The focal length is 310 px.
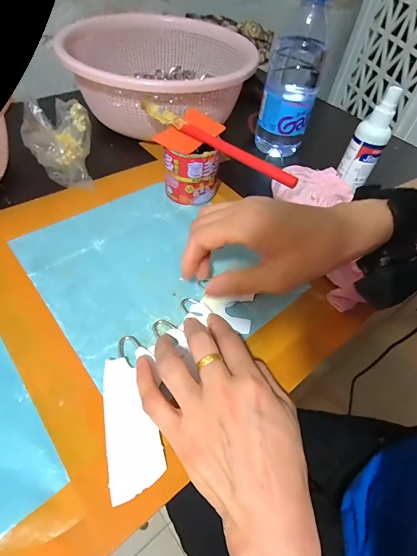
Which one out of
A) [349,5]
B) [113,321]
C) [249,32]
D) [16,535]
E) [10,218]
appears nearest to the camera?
[16,535]

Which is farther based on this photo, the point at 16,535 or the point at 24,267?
the point at 24,267

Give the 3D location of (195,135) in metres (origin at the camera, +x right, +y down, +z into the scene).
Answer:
(-0.014, -0.158, 0.347)

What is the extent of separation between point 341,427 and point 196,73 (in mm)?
649

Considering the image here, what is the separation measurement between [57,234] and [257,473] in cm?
29.5

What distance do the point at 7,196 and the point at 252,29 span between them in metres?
0.542

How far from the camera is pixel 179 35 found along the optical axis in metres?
0.550

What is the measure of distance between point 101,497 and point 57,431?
2.13 inches

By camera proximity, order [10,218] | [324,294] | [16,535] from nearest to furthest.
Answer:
[16,535]
[324,294]
[10,218]

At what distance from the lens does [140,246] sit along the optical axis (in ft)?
1.102

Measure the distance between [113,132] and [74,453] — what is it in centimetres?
42.8

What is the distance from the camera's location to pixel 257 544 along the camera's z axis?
17.9 centimetres

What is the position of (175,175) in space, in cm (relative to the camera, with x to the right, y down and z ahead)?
(-3.8, -11.6, 35.6)

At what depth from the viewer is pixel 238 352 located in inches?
9.12

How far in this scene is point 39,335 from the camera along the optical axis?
0.869 ft

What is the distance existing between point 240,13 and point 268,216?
72.7 cm

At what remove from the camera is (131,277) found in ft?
1.024

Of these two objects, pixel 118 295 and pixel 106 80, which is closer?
pixel 118 295

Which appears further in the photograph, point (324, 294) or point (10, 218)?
point (10, 218)

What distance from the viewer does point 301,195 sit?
0.381 metres

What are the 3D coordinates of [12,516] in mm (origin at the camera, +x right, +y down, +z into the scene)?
(-120, 146, 190)

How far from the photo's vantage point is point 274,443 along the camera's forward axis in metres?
0.198

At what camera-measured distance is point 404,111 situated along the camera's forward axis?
0.696 metres
